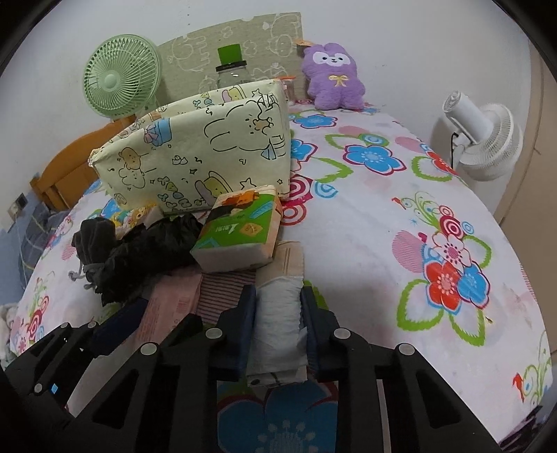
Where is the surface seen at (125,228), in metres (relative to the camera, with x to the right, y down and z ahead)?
(-0.148, -0.010, 0.172)

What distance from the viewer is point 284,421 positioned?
0.080 meters

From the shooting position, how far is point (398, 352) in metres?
0.061

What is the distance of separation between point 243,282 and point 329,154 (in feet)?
0.636

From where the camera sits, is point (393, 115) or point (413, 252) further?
point (393, 115)

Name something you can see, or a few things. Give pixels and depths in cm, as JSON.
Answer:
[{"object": "white padded pack", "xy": [278, 314], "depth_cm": 9.8}, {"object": "bed", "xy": [383, 244], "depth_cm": 14.7}]

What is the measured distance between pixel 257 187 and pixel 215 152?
0.046 metres

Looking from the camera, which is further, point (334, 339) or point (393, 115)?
point (393, 115)

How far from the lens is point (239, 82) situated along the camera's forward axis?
1.236ft

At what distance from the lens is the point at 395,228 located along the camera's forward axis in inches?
6.09

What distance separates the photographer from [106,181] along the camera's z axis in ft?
0.532

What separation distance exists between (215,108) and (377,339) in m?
0.181

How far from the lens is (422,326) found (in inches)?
3.95

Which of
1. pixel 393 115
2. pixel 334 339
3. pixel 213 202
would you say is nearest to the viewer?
pixel 334 339

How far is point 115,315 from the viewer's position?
102mm

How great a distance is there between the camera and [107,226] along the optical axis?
0.474 feet

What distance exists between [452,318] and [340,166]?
0.191 metres

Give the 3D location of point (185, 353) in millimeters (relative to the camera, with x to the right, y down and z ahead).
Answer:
(-32, 40, 63)
